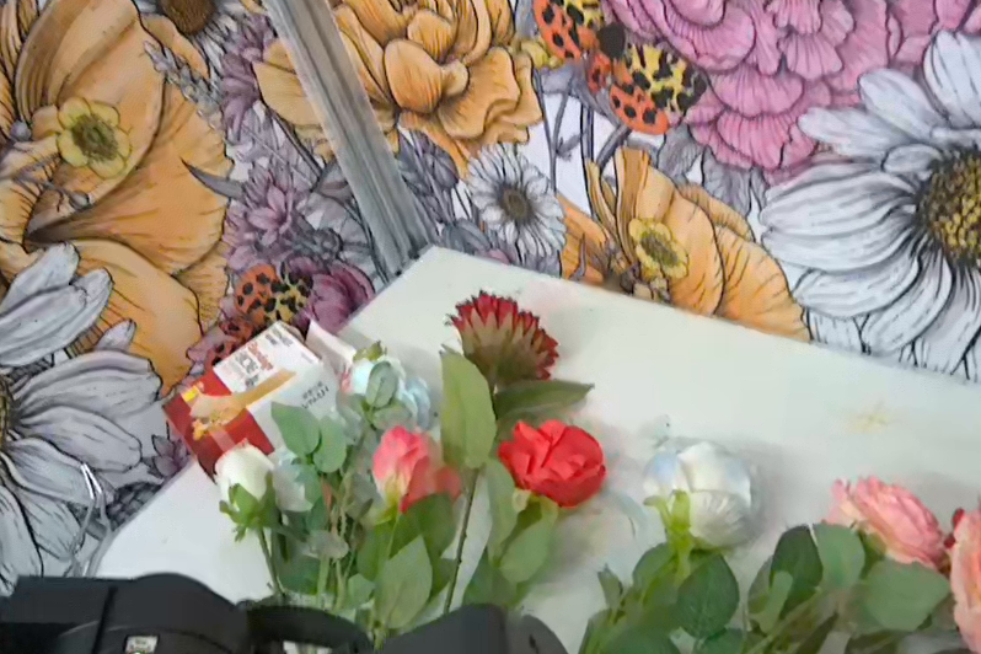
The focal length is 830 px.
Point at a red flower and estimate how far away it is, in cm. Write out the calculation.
Position in the image: (551, 455)
Endpoints: (511, 439), (602, 483)
Size in the image = √((602 - 511)² + (483 - 439)²) = 101 px
Actual size ≈ 7.1 cm
Distance from the camera = focal length × actual size / size in the image = 830 × 7.1 / 101 = 58.3 cm
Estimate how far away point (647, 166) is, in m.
0.668
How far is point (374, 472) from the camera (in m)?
0.616
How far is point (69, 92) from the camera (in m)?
0.663
